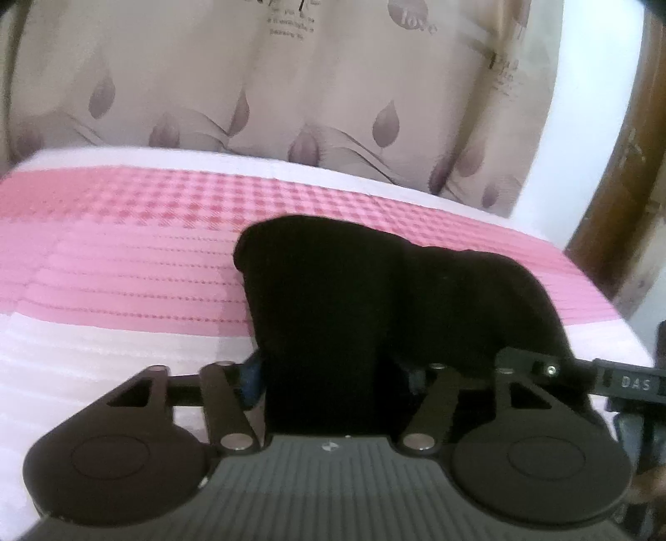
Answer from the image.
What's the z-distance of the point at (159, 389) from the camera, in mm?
77 mm.
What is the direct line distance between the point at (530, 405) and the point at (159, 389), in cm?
11.0 cm.
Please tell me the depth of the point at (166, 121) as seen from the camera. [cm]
40.6 cm.
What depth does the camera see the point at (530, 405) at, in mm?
72 mm.
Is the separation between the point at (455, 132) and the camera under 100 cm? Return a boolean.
True
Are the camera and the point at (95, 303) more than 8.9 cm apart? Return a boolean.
True
